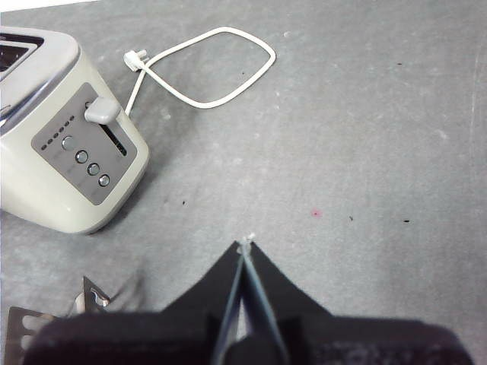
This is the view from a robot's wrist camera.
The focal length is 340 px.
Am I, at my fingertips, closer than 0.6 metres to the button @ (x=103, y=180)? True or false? true
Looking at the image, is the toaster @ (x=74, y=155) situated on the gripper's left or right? It's left for the toaster @ (x=74, y=155).
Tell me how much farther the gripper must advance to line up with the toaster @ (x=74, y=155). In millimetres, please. 210 millimetres in the pointing direction.
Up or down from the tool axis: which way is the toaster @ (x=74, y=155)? The gripper should go down.
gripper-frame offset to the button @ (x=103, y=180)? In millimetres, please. You'd move 159 millimetres to the left, 63 millimetres down and 237 millimetres forward.
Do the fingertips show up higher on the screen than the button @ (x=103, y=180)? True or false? False.
